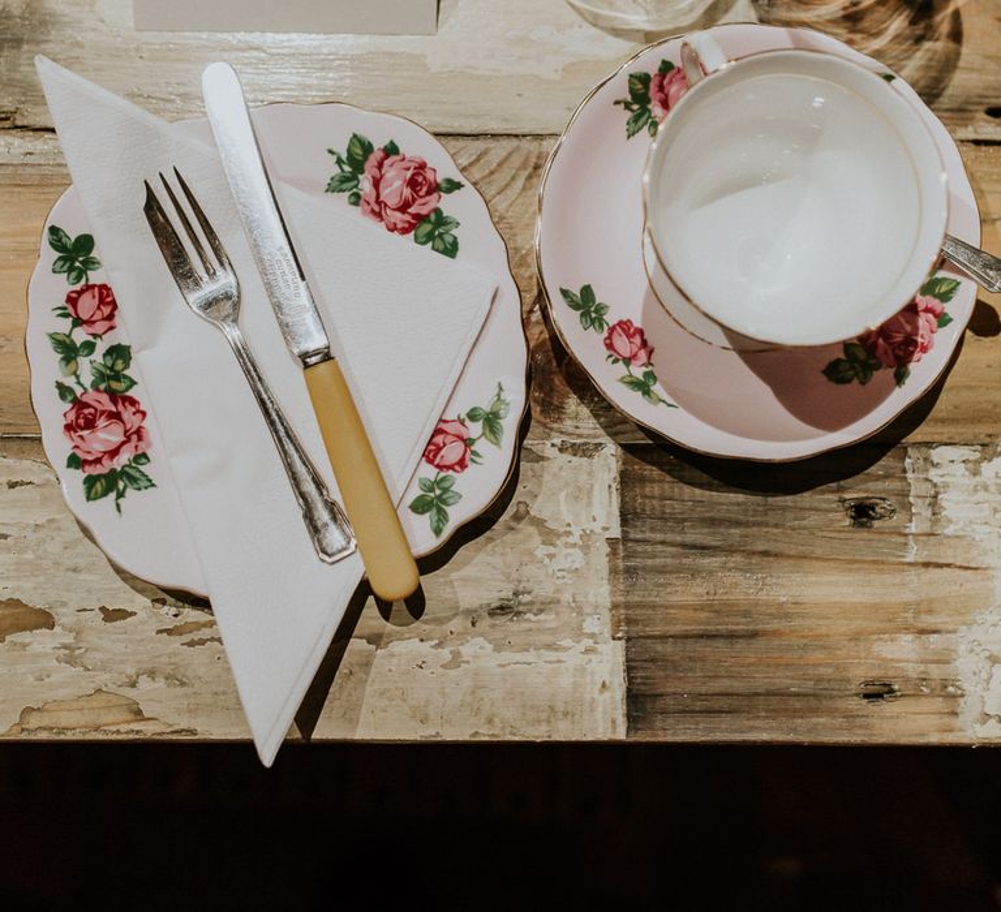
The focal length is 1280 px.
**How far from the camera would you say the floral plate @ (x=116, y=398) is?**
0.421m.

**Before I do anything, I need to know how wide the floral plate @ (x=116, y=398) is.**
0.166m.

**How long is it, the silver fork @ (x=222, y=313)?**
0.136m.

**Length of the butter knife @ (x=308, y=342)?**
0.182m.

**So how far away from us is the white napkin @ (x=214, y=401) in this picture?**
0.415m.

